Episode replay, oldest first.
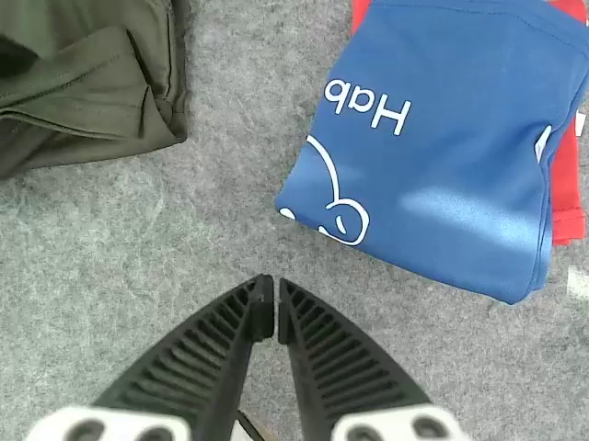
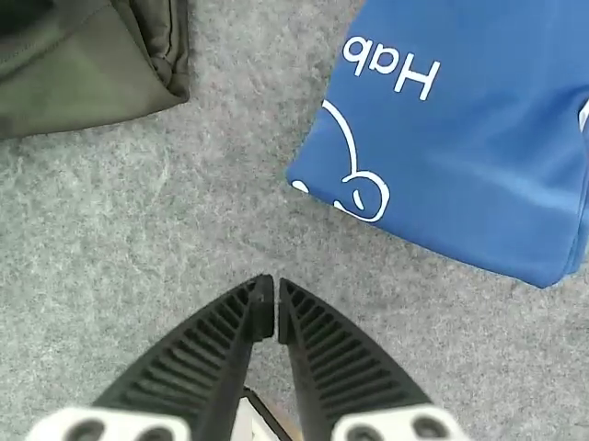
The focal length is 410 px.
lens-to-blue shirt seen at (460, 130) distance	20.7 cm
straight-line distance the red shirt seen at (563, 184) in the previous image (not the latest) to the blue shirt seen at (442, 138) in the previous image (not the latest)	8.4 cm
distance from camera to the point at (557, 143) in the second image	20.1 cm
